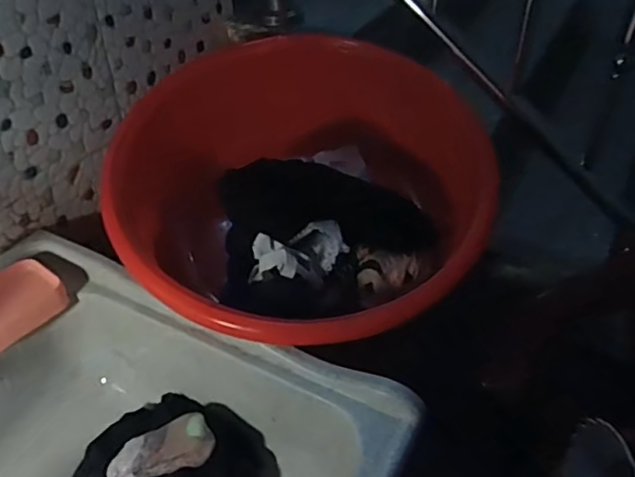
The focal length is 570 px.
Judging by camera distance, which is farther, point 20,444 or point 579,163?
point 579,163

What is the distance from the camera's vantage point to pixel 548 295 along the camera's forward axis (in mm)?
969

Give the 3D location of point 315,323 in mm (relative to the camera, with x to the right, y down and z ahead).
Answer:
(-2, 96, 648)

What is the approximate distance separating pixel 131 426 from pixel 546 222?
690 millimetres

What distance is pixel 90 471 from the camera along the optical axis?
2.220 ft

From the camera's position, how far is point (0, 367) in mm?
689

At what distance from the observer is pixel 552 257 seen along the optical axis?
3.081 feet

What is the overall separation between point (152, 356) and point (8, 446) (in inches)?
7.84

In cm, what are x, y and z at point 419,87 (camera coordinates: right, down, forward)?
(14.5, -21.3, 81.3)

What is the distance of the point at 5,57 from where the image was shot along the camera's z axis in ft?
2.198

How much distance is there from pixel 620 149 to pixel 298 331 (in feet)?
1.719

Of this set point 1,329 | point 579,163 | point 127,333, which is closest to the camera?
point 1,329

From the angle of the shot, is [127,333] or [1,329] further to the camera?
[127,333]

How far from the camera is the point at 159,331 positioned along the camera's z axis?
703mm

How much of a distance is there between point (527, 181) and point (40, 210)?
28.37 inches

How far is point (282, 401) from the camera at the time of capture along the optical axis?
2.137 feet

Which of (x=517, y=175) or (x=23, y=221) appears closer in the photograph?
(x=23, y=221)

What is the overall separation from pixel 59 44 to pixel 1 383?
427 millimetres

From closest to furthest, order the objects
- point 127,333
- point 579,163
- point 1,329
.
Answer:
point 1,329, point 127,333, point 579,163

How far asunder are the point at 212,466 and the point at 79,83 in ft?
1.726

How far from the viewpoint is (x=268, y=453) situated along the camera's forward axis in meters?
0.703

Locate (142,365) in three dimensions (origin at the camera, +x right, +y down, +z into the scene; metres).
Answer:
(-0.232, 0.167, 0.759)

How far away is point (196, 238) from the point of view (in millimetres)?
886
